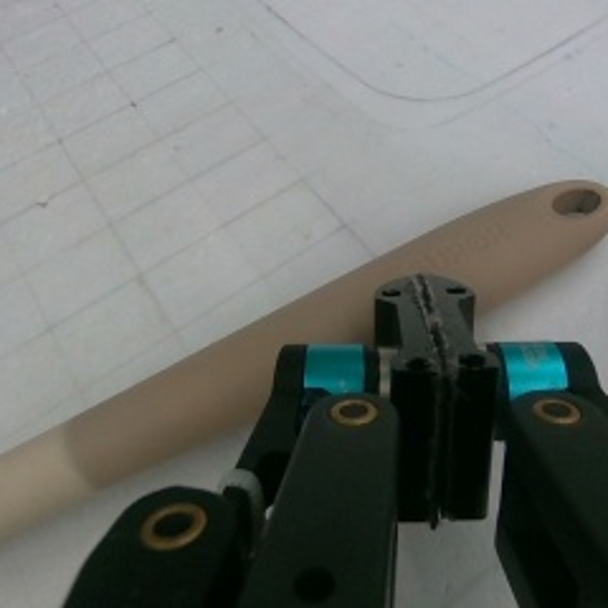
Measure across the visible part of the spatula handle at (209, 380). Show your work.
Physical size ≈ 1.5 cm
Endpoints: (195, 352), (233, 427)
Size in the image = √((233 - 195)² + (427 - 352)²) = 84 px
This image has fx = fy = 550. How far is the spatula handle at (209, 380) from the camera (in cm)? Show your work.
Depth = focal length · physical size / size in the image = 550 · 1.5 / 84 = 9.8 cm
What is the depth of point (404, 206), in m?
0.139
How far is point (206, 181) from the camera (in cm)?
14.8
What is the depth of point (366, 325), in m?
0.100
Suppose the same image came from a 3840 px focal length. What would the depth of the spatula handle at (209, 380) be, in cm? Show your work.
Depth = focal length · physical size / size in the image = 3840 · 1.5 / 84 = 68.6 cm
